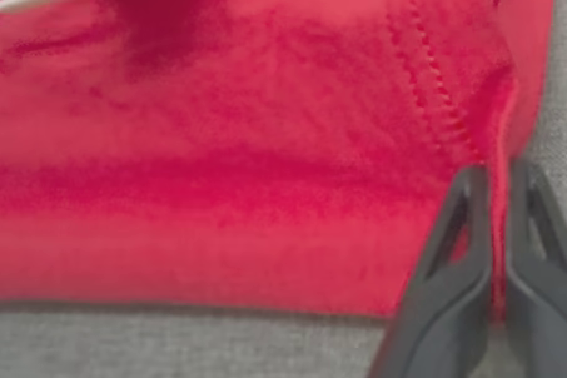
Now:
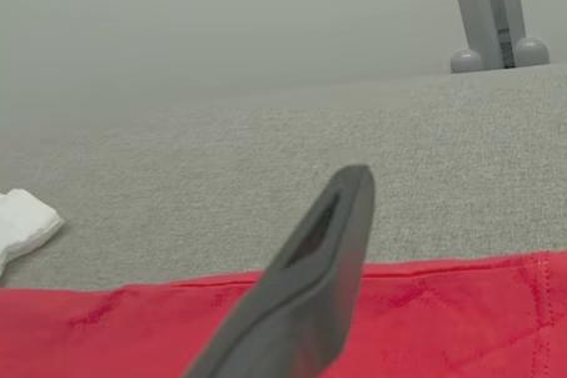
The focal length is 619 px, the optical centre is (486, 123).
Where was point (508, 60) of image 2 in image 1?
out of view
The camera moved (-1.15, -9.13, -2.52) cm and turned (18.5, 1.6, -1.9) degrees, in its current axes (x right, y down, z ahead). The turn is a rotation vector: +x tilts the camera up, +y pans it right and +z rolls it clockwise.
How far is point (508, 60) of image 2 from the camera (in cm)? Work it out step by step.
In image 1: out of view, so can't triangulate
Depth by eye ≈ 73.2 cm
